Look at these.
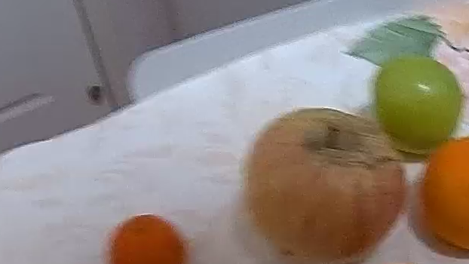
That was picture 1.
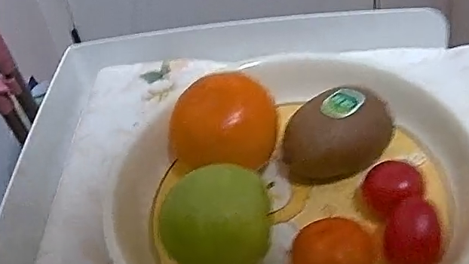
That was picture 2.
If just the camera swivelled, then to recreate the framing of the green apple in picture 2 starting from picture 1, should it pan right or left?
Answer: Right.
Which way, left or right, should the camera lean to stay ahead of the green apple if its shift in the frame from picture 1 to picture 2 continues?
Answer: Left.
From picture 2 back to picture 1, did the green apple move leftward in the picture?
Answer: No.
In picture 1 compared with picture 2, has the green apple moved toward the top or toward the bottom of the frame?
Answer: Toward the top.
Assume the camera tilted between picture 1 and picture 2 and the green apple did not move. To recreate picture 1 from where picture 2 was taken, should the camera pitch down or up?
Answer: Down.
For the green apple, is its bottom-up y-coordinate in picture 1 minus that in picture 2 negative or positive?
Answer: Positive.
